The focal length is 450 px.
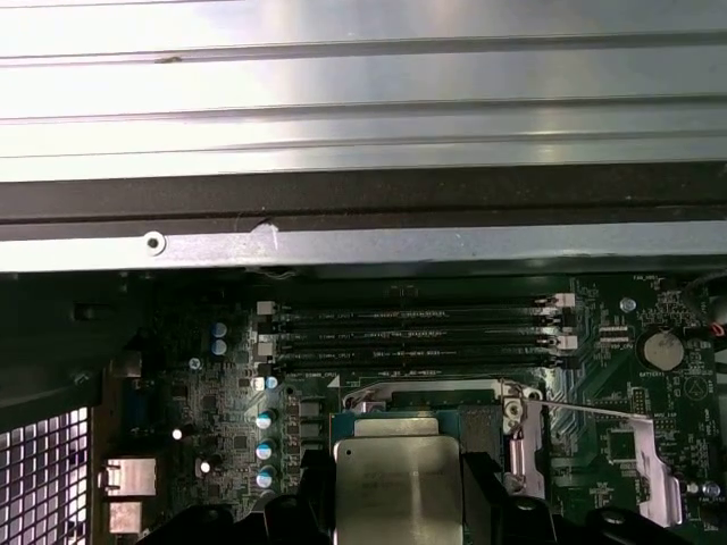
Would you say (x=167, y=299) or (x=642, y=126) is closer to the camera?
(x=167, y=299)

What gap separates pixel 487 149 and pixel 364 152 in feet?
0.246

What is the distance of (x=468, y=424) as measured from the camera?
0.229 metres

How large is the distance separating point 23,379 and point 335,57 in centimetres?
23.4

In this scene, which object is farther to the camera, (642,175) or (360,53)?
(360,53)

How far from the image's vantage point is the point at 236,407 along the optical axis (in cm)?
23.4

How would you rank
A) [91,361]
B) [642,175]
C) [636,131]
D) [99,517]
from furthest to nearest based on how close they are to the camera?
[636,131] > [99,517] > [91,361] > [642,175]

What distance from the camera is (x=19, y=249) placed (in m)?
0.091

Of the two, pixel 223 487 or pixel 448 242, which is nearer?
pixel 448 242

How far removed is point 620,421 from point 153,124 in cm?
31.5

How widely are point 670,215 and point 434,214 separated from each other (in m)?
0.047

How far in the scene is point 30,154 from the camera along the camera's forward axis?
0.907ft

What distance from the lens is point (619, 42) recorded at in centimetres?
27.3

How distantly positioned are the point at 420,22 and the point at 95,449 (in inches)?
11.55

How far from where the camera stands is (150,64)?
0.277 metres

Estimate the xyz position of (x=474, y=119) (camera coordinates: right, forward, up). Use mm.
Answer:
(68, 272, 97)

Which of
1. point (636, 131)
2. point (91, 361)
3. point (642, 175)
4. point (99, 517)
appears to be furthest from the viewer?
point (636, 131)

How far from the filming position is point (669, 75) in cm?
27.1

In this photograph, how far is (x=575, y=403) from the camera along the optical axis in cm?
23.1

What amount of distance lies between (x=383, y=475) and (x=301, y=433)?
0.302 feet

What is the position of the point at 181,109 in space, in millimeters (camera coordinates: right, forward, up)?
(-111, 275, 105)

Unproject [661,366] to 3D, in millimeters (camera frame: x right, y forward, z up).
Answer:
(152, 226, -44)

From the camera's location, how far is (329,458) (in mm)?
148
